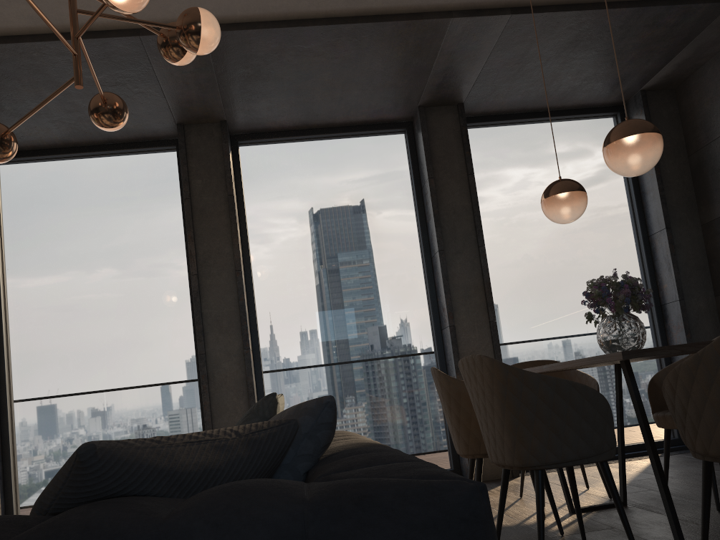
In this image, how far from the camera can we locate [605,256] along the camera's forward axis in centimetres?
545

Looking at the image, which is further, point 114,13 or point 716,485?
point 114,13

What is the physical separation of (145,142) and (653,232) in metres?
4.28

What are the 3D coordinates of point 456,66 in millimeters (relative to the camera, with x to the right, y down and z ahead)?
(698, -1458, 4723)

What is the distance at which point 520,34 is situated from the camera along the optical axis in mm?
4403

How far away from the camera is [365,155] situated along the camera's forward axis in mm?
5439

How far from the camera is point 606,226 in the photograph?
18.1 ft

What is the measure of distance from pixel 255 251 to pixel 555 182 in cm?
260

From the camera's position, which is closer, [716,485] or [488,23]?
[716,485]

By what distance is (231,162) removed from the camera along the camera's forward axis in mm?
5109

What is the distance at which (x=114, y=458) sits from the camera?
101cm

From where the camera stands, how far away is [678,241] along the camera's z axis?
5.26 metres

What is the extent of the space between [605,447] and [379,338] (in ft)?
9.59

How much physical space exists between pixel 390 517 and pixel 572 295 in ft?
15.8

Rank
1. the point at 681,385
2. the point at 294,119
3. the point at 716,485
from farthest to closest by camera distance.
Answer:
the point at 294,119 → the point at 716,485 → the point at 681,385

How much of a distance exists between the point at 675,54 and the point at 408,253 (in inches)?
98.7

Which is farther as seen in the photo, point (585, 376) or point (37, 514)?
point (585, 376)

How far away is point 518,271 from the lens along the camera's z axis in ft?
17.5

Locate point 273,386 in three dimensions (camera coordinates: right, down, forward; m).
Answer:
(-0.69, 0.92, 4.94)

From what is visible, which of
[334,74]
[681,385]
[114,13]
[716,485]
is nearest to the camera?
[681,385]

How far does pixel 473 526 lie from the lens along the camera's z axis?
2.89ft

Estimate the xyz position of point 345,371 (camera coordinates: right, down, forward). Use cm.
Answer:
(-11, 81, 502)

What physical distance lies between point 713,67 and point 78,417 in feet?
18.3
